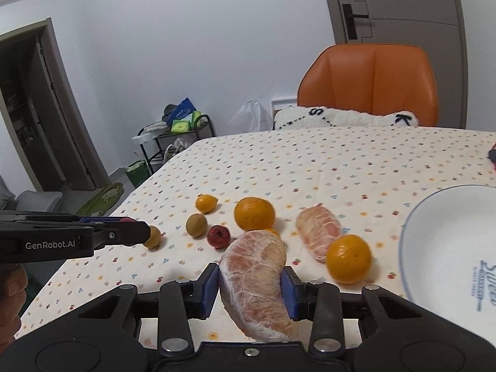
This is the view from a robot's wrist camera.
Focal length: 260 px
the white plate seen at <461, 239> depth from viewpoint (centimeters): 18.8
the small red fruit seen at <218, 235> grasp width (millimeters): 25
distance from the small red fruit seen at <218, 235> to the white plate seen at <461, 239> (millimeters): 248
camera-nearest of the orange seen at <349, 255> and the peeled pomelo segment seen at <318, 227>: orange
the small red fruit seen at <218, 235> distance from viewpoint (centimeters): 26.6
